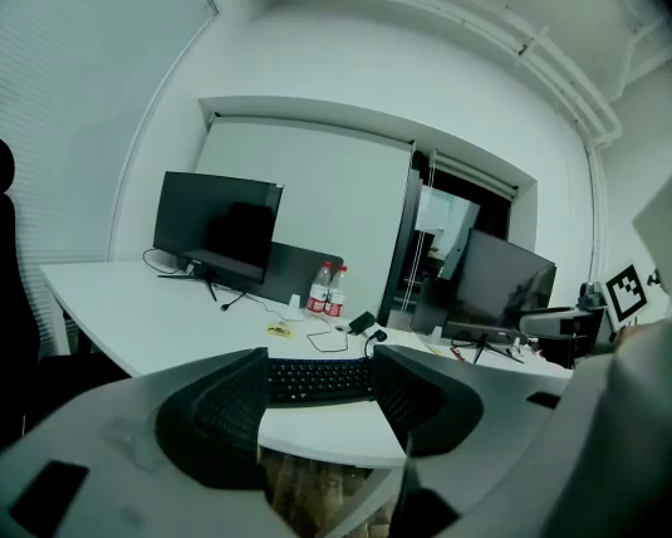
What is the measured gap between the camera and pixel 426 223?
1.121 metres

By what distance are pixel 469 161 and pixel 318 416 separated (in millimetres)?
1386

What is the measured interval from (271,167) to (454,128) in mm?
1002

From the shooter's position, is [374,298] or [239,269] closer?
[239,269]

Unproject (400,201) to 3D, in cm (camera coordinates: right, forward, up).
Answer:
(34.1, 94.4, 34.9)

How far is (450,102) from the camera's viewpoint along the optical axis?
0.765 metres

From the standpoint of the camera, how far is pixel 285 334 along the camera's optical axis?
0.513m

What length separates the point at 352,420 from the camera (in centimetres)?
27.5

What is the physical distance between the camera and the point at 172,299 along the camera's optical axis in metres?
0.473

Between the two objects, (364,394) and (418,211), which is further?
(418,211)

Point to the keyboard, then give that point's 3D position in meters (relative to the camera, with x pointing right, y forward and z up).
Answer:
(317, 381), at (-0.032, 0.326, -0.210)

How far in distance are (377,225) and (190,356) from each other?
0.909 meters

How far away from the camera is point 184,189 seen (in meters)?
0.590

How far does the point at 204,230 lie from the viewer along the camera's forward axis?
0.613m

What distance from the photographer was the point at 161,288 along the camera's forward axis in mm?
511

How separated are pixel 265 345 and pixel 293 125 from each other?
1098 millimetres

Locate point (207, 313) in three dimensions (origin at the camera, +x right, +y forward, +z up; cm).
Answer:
(-37.6, 48.4, -13.8)

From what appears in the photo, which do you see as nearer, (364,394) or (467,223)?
(364,394)
